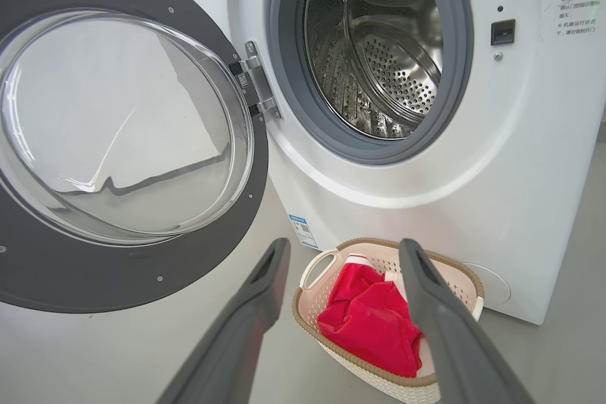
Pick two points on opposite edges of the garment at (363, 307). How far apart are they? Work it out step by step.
Real span ≈ 17.4 cm
Endpoints: (331, 292), (420, 336)
Span in the image = √((420 − 331)² + (336 − 292)²) = 99 px
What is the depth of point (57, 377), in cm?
66.1
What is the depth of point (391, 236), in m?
0.54
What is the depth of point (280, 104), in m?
0.54
